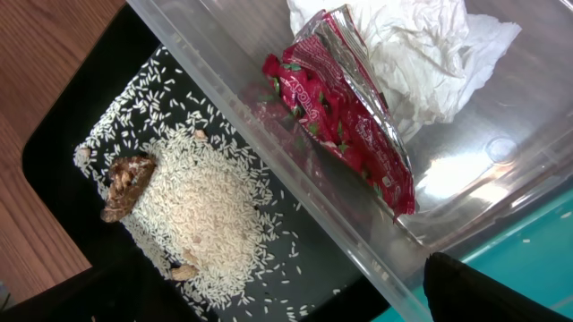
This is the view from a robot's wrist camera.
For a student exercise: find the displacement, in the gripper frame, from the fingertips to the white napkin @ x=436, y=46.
right: 8.5 centimetres, then up: 5.9 centimetres, then forward: 10.5 centimetres
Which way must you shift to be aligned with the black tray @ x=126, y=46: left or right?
left
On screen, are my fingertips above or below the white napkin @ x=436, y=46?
below
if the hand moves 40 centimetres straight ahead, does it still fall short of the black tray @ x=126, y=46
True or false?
false
